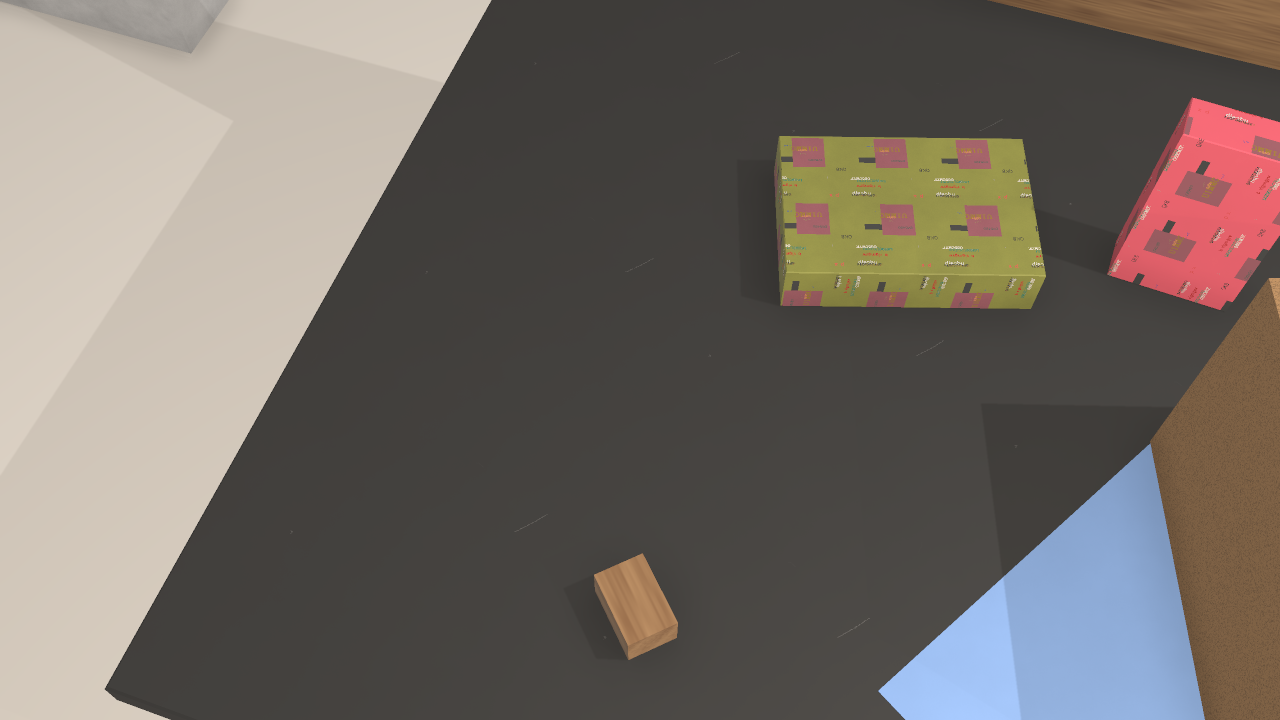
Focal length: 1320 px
Say the depth of the box at pixel (906,223).
About 41.3 in
depth check: the spot at pixel (1155,149) vs the block at pixel (635,606), which is farther
The spot at pixel (1155,149)
Depth of the spot at pixel (1234,392) from the viewer?
About 33.8 in
How far back from the lens is the spot at pixel (1227,494)?
About 34.1 in
distance camera the spot at pixel (1142,171)
About 44.7 in
What depth does the camera see the spot at pixel (602,264) at?
About 42.7 in
